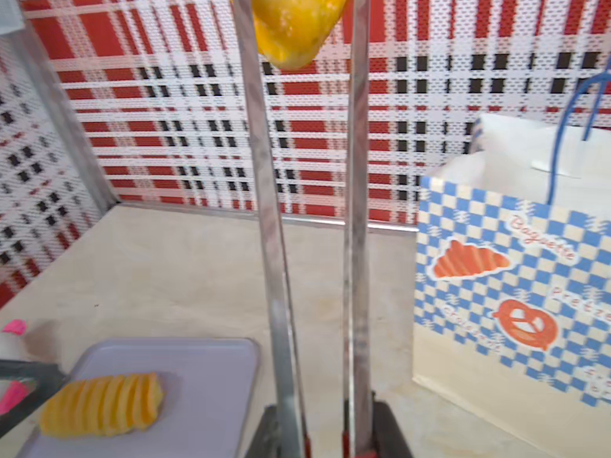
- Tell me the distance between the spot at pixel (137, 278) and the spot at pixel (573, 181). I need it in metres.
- Around 0.674 meters.
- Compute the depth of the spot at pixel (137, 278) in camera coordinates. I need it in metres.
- Around 0.726 meters.
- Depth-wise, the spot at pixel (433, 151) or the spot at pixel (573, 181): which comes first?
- The spot at pixel (573, 181).
